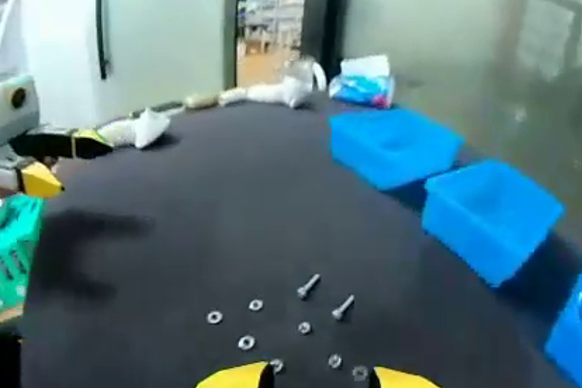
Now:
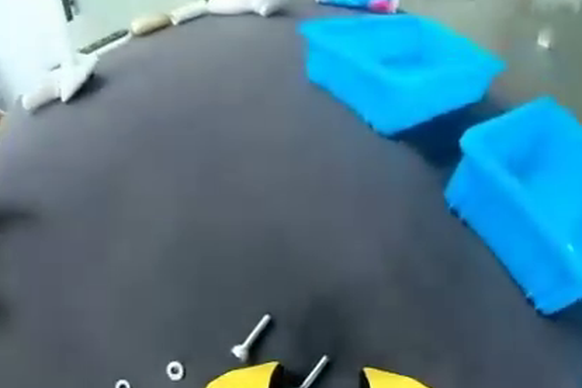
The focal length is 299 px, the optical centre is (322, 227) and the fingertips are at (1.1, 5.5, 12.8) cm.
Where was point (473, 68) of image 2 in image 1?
[443, 144]
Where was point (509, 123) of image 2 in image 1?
[463, 174]
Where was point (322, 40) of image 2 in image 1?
[337, 127]
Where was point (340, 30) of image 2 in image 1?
[350, 121]
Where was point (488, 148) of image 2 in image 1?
[449, 190]
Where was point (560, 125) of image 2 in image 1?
[506, 175]
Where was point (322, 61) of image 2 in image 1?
[338, 142]
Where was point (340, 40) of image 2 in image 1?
[350, 127]
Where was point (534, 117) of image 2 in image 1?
[488, 171]
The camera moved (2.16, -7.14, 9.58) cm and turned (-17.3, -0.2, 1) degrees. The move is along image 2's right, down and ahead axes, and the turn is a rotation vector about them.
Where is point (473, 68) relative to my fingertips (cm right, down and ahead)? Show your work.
Match in image 1: (443, 144)
Lens distortion: too large to triangulate
Depth by eye ≈ 20.5 cm
Right of the camera ≈ 12.8 cm
Down from the camera ≈ -13.6 cm
From the fingertips = (right, down, depth) - fingertips = (12.8, -13.6, 20.5) - (1.1, 5.5, 12.8) = (11.7, -19.1, 7.7) cm
If I closed now, would that point be between the fingertips? no
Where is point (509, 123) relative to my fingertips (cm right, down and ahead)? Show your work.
Match in image 1: (463, 174)
Lens distortion: too large to triangulate
Depth by eye ≈ 16.5 cm
Right of the camera ≈ 12.7 cm
Down from the camera ≈ -7.1 cm
From the fingertips = (right, down, depth) - fingertips = (12.7, -7.1, 16.5) - (1.1, 5.5, 12.8) = (11.6, -12.6, 3.7) cm
If I closed now, would that point be between the fingertips? no
